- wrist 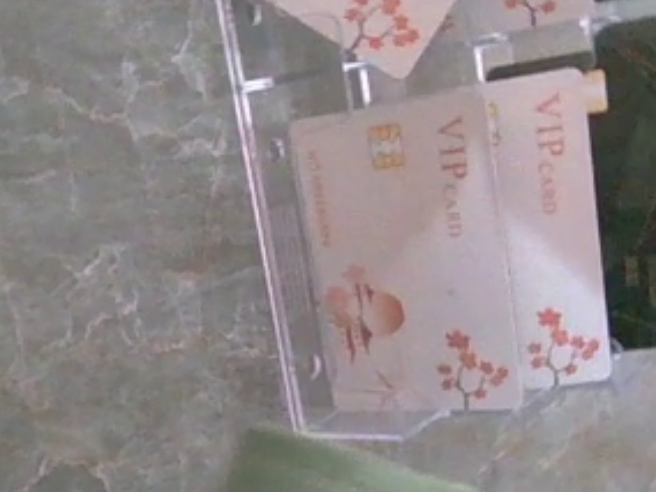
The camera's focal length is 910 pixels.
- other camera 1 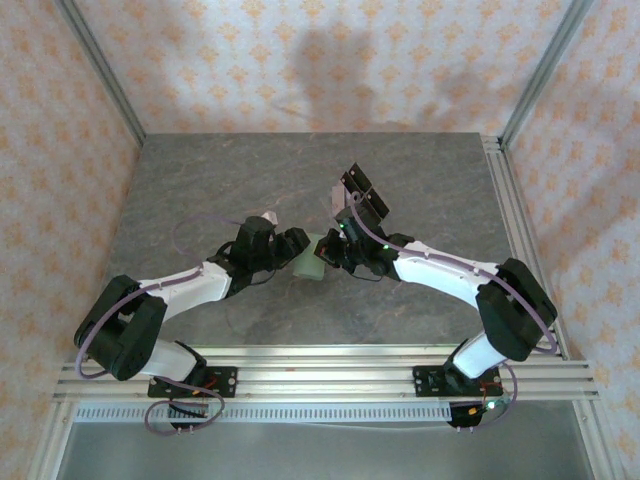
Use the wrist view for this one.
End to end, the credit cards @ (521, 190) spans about 8.5 cm.
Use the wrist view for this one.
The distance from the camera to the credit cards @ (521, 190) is 24.2 cm.
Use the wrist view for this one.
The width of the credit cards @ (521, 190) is 2.4 cm.
